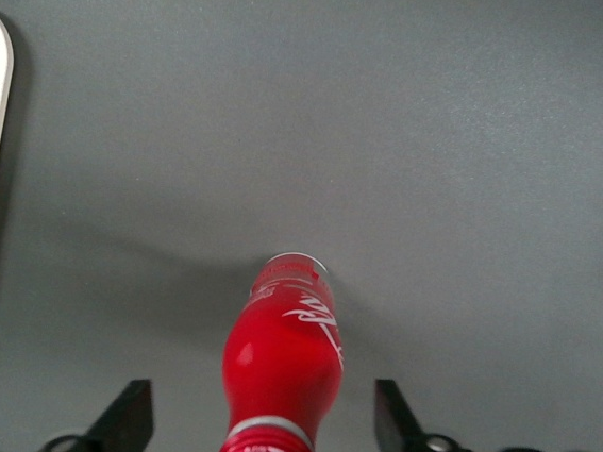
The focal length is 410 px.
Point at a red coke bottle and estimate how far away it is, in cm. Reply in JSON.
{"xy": [283, 363], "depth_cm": 14.2}
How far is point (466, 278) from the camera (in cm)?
28.2
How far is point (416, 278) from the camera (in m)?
0.283
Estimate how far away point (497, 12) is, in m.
0.248
